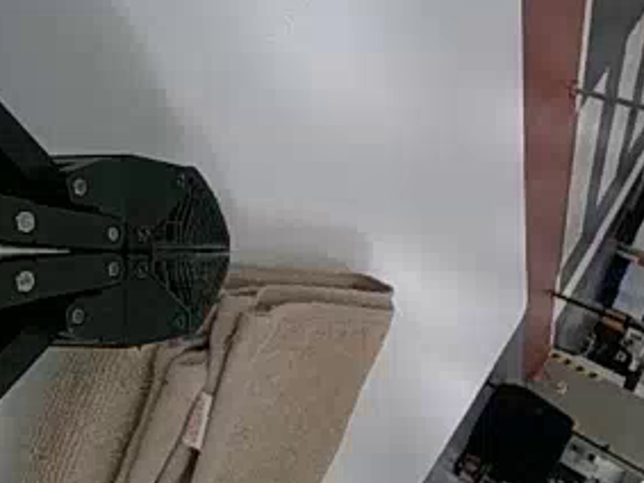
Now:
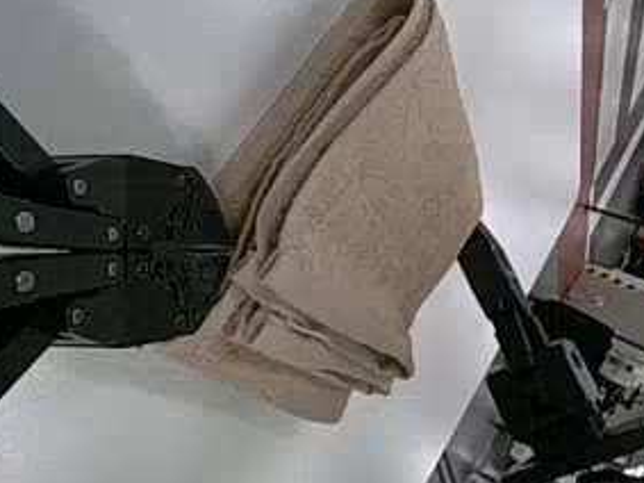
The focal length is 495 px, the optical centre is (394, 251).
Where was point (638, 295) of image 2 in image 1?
[600, 383]
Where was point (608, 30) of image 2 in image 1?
[579, 130]
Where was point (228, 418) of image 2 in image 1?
out of view
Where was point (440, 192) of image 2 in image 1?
[352, 353]
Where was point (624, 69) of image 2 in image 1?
[593, 165]
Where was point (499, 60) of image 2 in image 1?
[433, 211]
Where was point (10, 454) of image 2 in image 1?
out of view
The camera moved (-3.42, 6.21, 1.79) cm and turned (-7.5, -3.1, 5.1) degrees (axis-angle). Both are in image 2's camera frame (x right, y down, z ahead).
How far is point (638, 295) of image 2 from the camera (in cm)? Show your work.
Same point in image 1: (600, 383)
Lens distortion: small
Corrected for the turn = (600, 383) rotated by (7.5, 3.1, -5.1) degrees = (635, 298)
Parallax in x = 635 - 638 = -3 px, too small to triangulate
Depth ≈ 653.5 cm
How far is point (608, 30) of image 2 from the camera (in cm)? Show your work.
Same point in image 1: (579, 130)
Lens distortion: small
Corrected for the turn = (579, 130) rotated by (7.5, 3.1, -5.1) degrees = (604, 36)
Parallax in y = 36 - 30 = 6 px, too small to triangulate
Depth ≈ 354.3 cm
